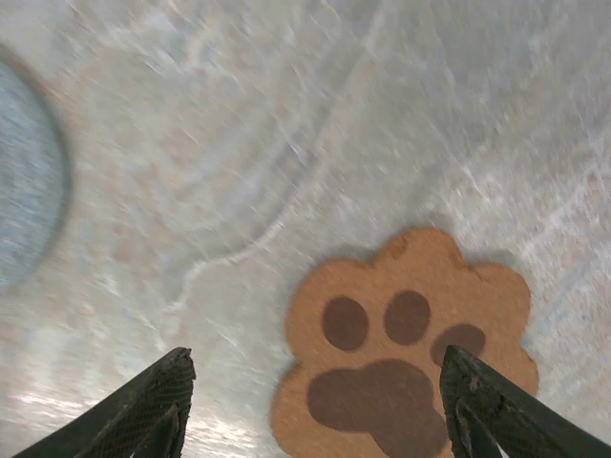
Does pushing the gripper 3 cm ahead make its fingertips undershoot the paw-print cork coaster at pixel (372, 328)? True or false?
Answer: true
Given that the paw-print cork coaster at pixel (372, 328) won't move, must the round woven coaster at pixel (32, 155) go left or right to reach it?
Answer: right
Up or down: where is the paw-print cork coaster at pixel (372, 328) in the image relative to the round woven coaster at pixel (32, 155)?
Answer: down
